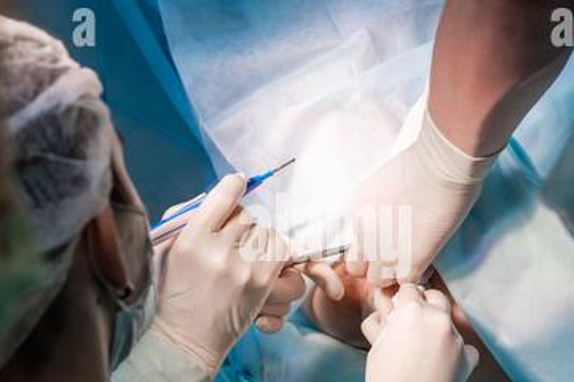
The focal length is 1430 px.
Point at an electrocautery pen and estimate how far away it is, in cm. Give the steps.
Position in the image: (196, 202)
Endpoints: (152, 234), (294, 159)
Size in the image = √((294 − 152)² + (234 − 159)²) = 161 px
Physical size ≈ 11.3 cm
Depth = focal length × physical size / size in the image = 1430 × 11.3 / 161 = 100.4 cm
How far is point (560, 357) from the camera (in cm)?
109.2
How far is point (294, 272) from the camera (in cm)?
108.4
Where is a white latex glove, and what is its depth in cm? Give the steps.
Position in the image: (217, 276)
Endpoints: (192, 354), (244, 177)
Size in the image = √((244 − 192)² + (354 − 177)²) = 184 px
Physical size ≈ 13.2 cm
Depth = focal length × physical size / size in the image = 1430 × 13.2 / 184 = 102.6 cm
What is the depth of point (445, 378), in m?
1.023
